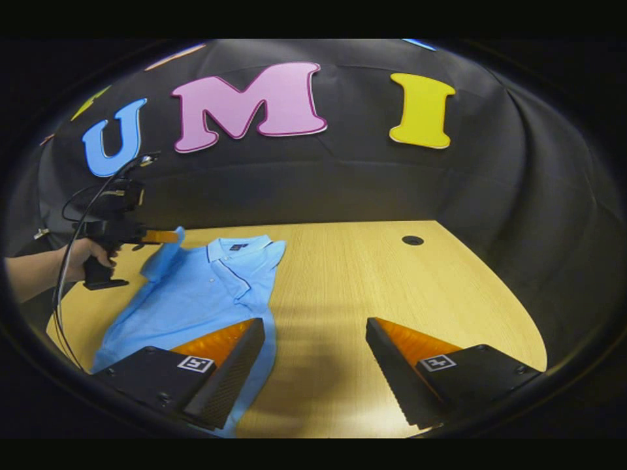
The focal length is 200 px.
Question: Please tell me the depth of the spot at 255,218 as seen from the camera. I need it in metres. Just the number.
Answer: 0.597

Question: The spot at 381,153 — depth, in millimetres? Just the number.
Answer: 435

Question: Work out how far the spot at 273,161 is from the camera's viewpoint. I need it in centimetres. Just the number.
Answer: 46.1

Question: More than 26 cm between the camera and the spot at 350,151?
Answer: Yes.

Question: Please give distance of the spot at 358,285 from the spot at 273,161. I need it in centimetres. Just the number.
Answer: 38.3

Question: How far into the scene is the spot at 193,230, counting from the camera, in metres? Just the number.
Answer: 0.625

